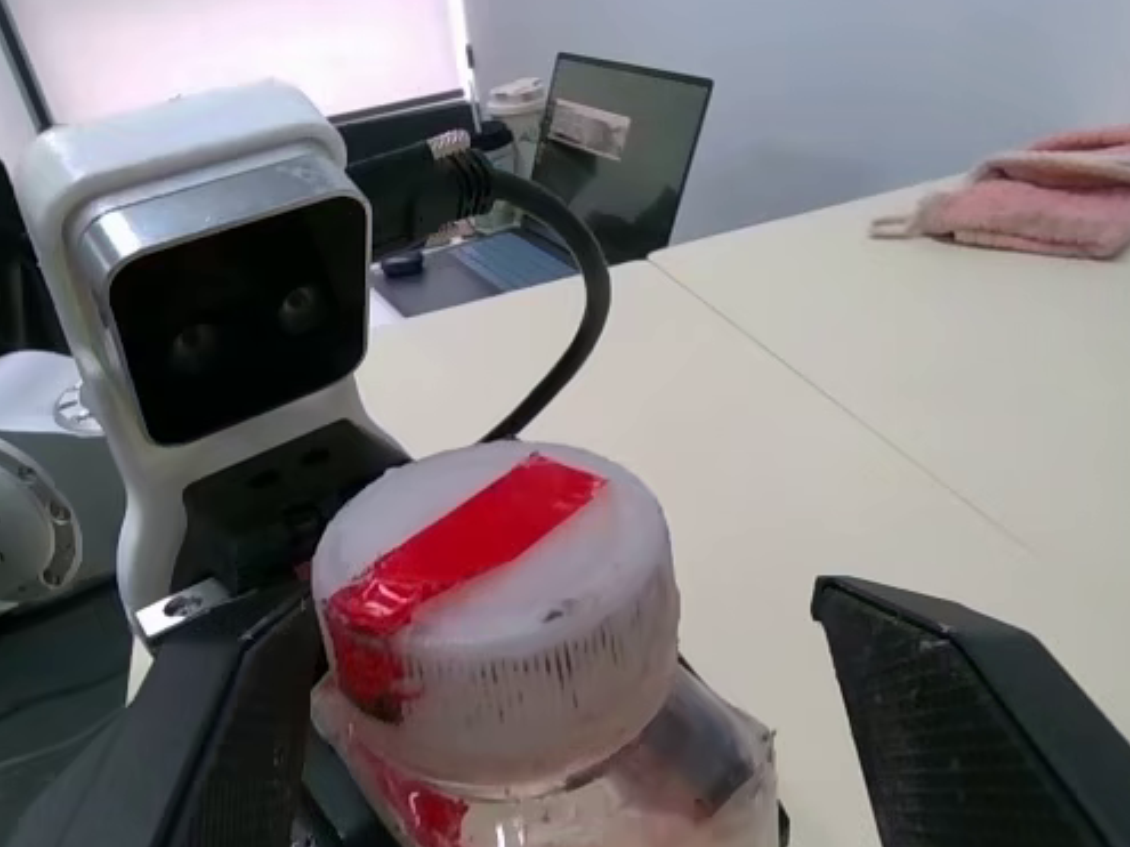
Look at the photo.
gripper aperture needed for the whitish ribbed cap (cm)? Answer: 3.5 cm
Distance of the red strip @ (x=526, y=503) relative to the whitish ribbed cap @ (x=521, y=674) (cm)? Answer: 1.9 cm
